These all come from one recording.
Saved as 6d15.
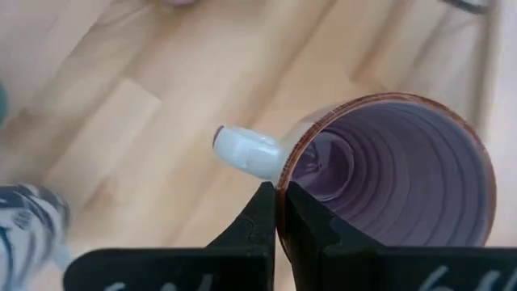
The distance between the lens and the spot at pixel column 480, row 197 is 11.6 cm.
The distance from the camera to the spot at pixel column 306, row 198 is 8.9 cm.
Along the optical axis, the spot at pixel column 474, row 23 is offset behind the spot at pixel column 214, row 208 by 10.1 cm.
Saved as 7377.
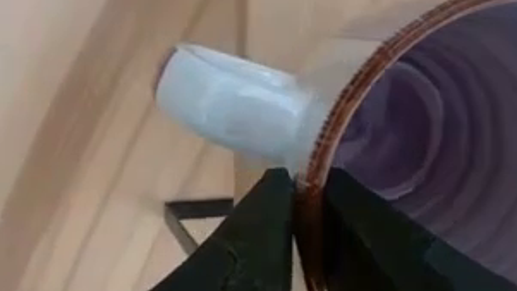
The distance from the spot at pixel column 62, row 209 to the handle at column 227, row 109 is 22.4 cm.
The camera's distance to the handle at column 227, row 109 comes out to 12.5 cm.
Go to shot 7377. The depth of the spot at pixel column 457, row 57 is 14.7 cm.
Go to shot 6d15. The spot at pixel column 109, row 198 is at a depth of 25.4 cm.
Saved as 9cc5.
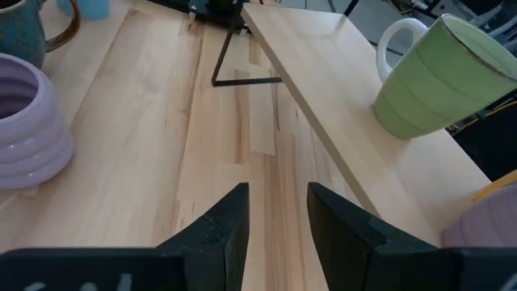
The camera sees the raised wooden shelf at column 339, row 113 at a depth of 27.8 cm.
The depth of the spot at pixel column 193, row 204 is 31.7 cm.
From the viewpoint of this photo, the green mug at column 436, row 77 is 21.7 cm away.
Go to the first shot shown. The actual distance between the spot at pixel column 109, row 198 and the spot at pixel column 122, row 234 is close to 3.7 cm.
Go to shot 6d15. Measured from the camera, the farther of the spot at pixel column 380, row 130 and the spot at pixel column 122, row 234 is the spot at pixel column 122, row 234.
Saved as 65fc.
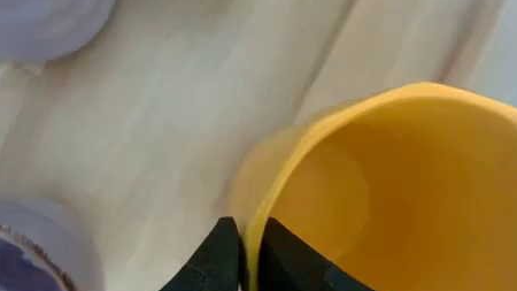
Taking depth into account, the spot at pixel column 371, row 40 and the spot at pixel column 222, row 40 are 9.7 cm apart.
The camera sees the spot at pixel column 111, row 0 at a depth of 18.0 cm.
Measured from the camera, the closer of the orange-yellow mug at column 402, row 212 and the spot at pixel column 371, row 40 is the orange-yellow mug at column 402, row 212.
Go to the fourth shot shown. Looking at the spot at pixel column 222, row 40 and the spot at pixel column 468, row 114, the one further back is the spot at pixel column 222, row 40.
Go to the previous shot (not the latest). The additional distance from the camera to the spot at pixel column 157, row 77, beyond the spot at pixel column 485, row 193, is 14.2 cm.
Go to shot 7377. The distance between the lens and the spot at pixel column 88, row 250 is 32.5 cm.
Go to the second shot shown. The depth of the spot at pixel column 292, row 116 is 11.9 cm.
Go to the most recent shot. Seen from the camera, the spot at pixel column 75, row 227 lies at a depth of 19.4 cm.
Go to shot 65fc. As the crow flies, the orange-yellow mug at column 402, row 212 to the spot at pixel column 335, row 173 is 3.1 cm.
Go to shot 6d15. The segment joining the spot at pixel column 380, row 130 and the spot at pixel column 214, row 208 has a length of 19.9 cm.
